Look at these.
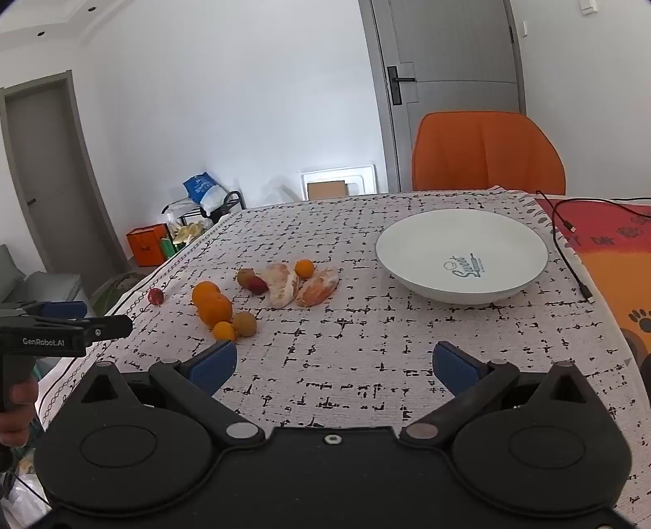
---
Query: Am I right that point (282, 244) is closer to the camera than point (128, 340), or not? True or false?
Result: false
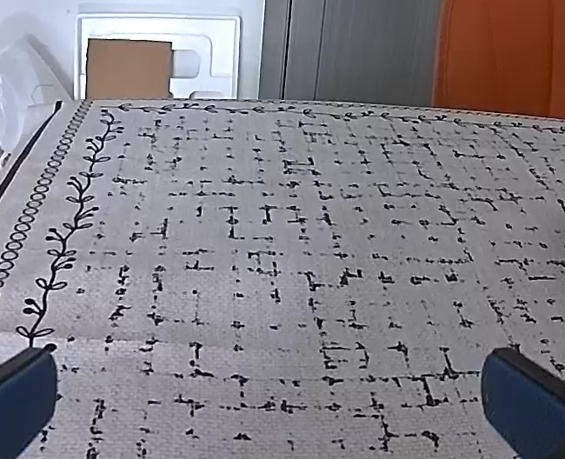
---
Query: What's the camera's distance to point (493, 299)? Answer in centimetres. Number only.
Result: 38.6
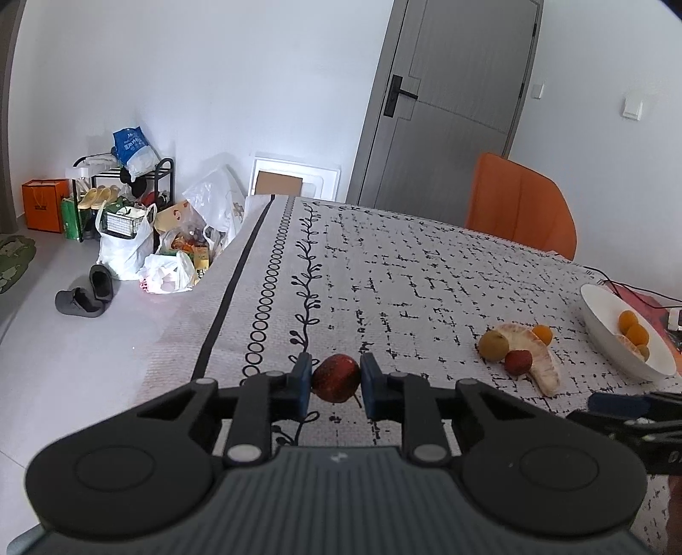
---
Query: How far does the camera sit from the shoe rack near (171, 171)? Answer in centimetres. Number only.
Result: 151.0
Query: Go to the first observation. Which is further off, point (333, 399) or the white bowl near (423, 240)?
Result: white bowl near (423, 240)
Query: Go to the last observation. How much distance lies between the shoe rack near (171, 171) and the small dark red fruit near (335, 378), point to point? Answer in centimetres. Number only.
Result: 179.4
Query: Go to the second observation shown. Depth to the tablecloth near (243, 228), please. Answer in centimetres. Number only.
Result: 42.6
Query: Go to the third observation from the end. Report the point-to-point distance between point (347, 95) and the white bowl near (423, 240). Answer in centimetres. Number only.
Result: 154.9
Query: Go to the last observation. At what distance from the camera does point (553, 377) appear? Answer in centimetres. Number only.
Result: 22.5
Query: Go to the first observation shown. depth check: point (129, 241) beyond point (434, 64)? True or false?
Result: true
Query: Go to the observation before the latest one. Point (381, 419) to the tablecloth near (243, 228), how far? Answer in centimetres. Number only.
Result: 17.3
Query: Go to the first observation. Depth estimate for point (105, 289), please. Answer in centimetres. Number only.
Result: 227.9
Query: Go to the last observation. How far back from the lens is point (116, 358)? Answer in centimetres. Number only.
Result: 95.8
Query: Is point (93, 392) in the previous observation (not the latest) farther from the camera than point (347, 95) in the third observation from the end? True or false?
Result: false
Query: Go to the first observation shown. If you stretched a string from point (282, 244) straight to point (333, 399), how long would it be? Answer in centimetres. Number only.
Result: 31.6
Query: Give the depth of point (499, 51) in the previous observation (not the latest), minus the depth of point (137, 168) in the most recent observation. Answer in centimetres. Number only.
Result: -47.1
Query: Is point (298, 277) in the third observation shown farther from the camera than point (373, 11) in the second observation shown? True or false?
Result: false
